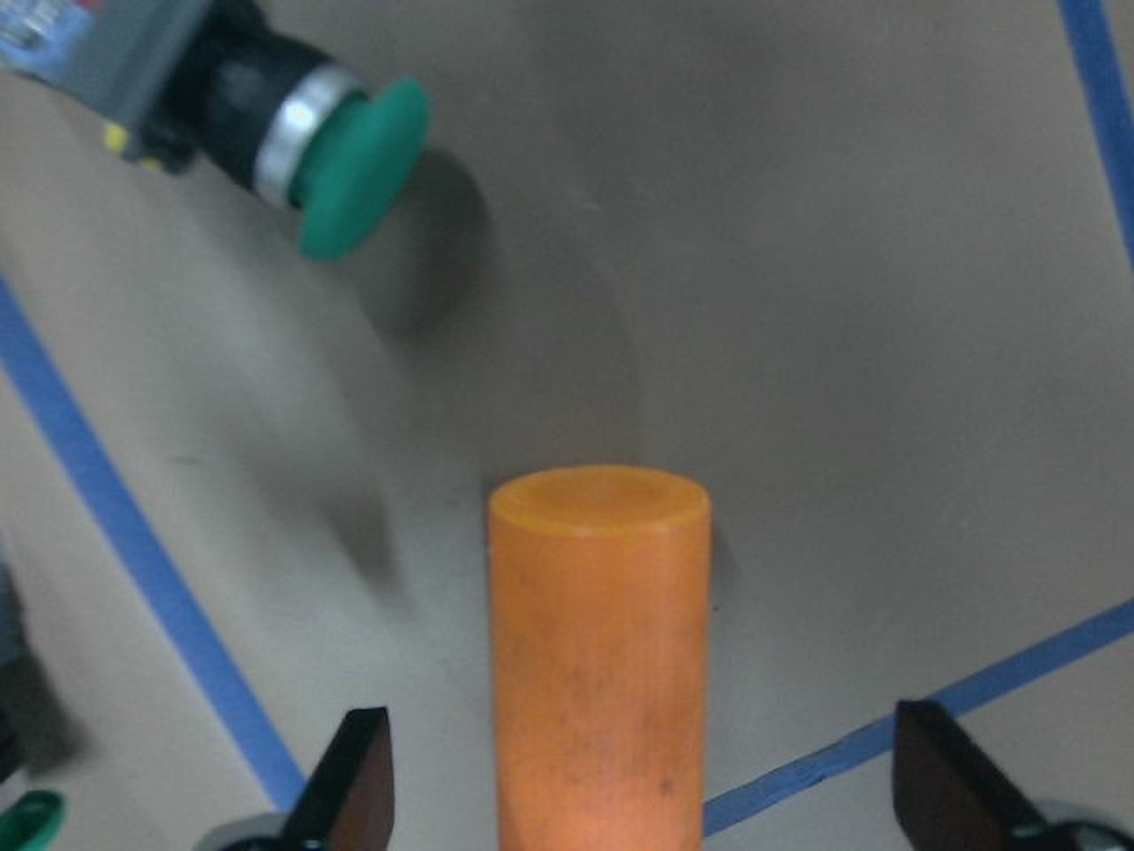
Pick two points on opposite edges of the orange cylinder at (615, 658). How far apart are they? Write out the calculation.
Physical size ≈ 4.4 cm
Edges: (493, 658), (706, 658)
Apparent size = 706 - 493 = 213 px
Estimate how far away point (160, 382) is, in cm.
17.8
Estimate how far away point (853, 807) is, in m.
0.22
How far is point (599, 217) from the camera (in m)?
0.18
